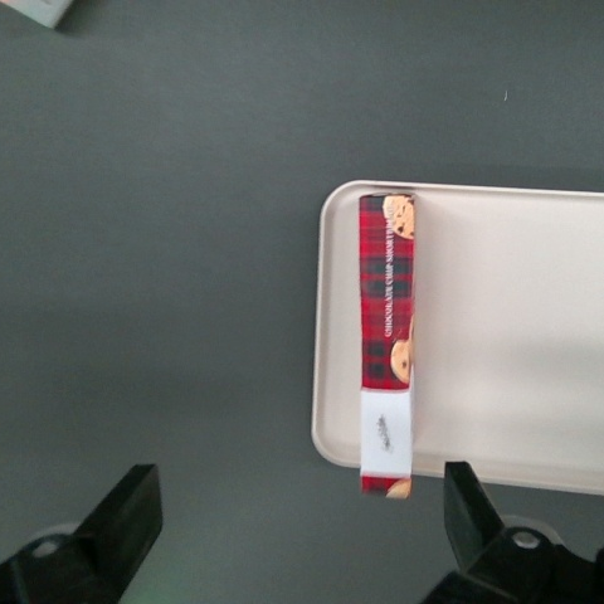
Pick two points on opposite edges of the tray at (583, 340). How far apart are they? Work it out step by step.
True size ≈ 25.3 cm
Opposite edges: (519, 485), (534, 191)
Size in the image = sqrt((534 - 519)^2 + (485 - 191)^2) = 294 px
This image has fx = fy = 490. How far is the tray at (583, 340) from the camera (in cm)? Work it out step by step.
Depth = focal length * true size / size in the image = 490 * 25.3 / 294 = 42.2 cm
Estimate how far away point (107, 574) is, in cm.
11.6
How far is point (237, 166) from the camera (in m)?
0.410
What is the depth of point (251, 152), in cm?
40.6
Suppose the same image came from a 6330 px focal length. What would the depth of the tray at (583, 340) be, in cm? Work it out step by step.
Depth = focal length * true size / size in the image = 6330 * 25.3 / 294 = 544.7 cm
